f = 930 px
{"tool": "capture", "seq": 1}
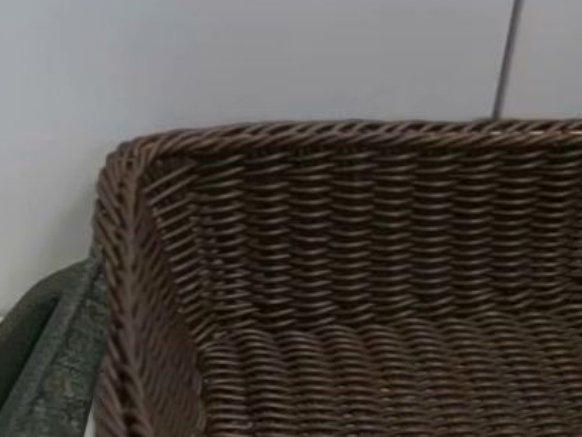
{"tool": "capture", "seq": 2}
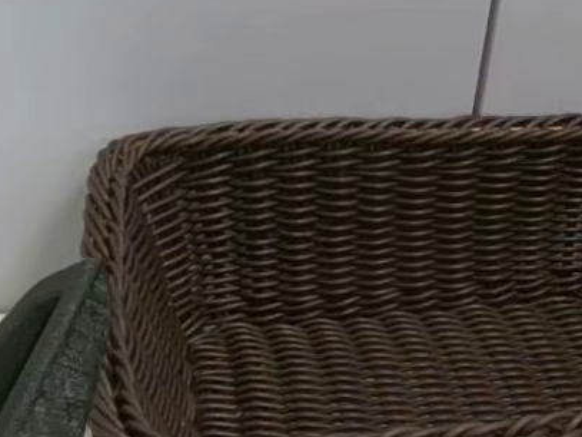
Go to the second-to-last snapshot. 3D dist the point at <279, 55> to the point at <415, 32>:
59 millimeters
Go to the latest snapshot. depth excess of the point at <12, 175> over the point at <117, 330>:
117 millimeters
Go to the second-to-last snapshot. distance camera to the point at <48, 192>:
436 millimeters
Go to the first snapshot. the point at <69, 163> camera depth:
428 millimeters
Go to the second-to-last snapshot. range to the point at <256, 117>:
422 millimeters
